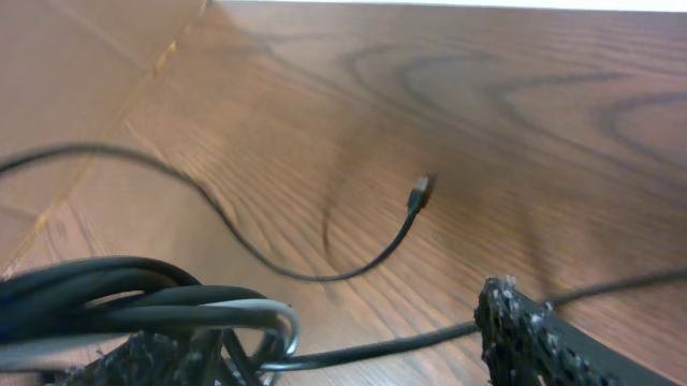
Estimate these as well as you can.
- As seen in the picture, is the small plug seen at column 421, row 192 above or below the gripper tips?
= above
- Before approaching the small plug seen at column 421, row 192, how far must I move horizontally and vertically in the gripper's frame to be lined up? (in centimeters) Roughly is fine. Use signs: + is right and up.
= [7, -6]
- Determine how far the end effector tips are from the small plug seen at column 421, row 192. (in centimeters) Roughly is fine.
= 24
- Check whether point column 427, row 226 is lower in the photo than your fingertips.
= no
